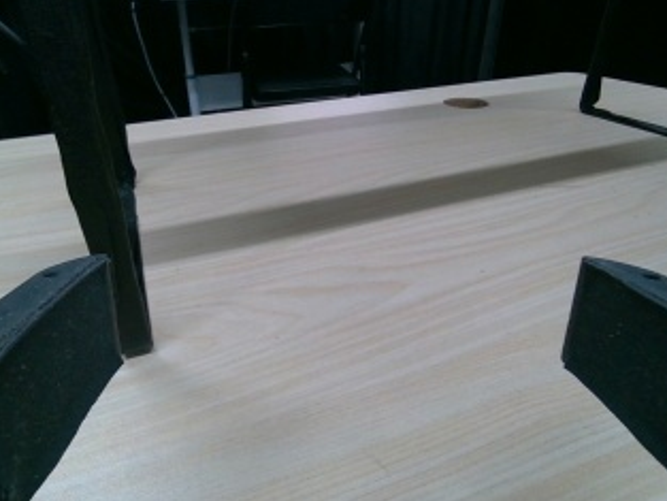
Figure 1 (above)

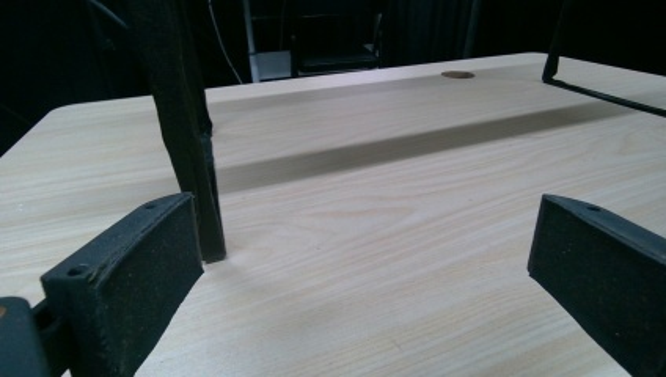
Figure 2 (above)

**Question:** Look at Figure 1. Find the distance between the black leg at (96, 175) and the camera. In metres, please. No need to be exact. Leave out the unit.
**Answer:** 0.14

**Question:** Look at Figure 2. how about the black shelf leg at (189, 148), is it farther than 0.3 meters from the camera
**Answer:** no

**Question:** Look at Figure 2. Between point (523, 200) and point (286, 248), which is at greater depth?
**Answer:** point (523, 200)

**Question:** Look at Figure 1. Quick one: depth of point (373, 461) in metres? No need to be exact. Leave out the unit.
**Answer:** 0.15

